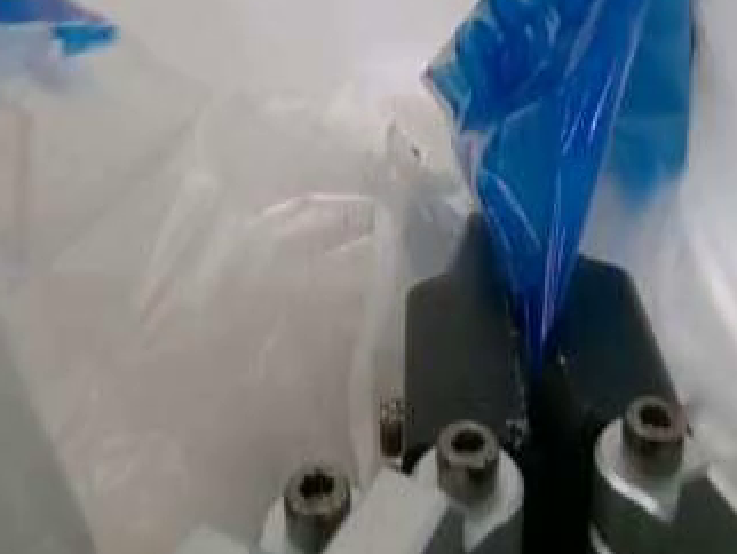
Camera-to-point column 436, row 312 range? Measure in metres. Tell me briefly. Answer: Roughly 0.116 m.
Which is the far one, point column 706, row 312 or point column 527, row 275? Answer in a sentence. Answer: Point column 706, row 312 sits farther back.
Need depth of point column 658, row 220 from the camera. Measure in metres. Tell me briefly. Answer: Approximately 0.340 m.
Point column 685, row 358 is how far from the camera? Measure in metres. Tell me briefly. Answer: Approximately 0.330 m.
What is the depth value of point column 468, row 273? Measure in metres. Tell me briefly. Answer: Maybe 0.122 m.
